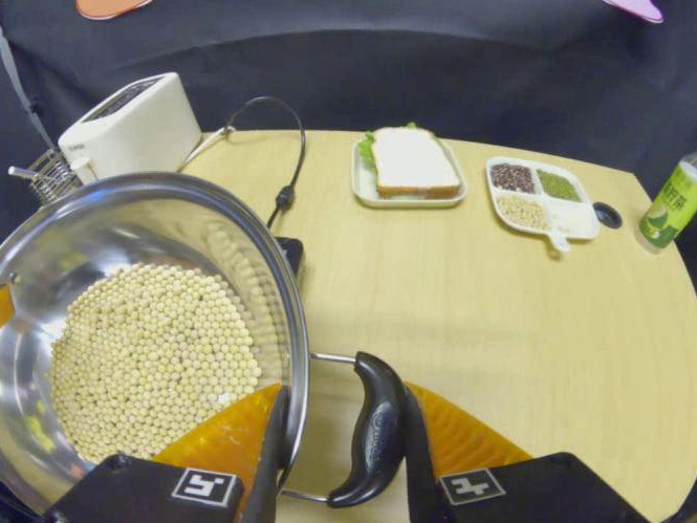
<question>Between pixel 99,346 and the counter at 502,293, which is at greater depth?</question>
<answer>Of the two, pixel 99,346 and the counter at 502,293, the farther is the counter at 502,293.</answer>
